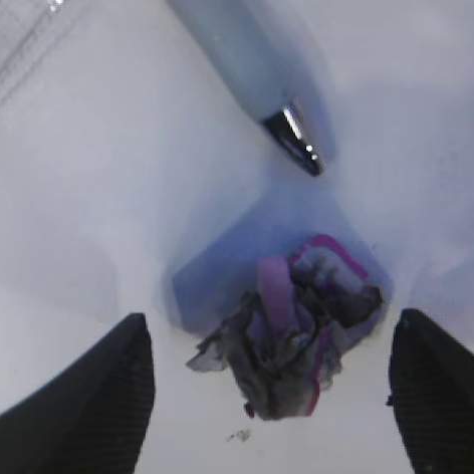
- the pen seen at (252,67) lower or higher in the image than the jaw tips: higher
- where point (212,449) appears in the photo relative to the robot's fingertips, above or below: below
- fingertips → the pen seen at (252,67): 2.5 in
